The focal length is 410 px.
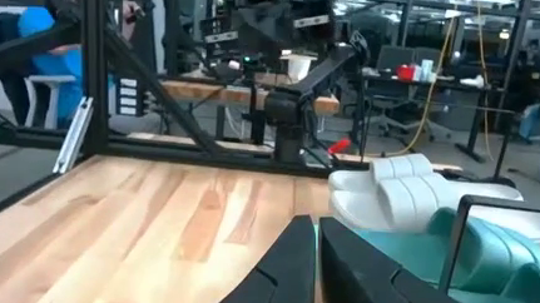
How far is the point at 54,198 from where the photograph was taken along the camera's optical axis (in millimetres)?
574

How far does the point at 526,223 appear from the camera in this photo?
1.392 ft

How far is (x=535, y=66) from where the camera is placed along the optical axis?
4331 millimetres

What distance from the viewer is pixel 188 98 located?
1779 millimetres

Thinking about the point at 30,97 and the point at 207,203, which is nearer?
the point at 207,203

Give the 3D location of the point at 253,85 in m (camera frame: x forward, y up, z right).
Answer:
(1.780, 0.283, -0.069)

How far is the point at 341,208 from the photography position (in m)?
0.455

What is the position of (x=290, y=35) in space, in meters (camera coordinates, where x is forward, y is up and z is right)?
(0.540, 0.152, 0.027)

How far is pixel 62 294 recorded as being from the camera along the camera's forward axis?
0.378 m

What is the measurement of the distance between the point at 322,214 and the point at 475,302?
333 millimetres

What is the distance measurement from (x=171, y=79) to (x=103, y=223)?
4.727 ft

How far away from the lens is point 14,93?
7.085ft

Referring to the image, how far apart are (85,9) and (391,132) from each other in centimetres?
472.8

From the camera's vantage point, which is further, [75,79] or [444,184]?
[75,79]

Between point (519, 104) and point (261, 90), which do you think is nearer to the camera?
point (261, 90)

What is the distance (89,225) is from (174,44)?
214.6cm

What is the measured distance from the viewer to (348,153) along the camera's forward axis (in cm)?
87.8
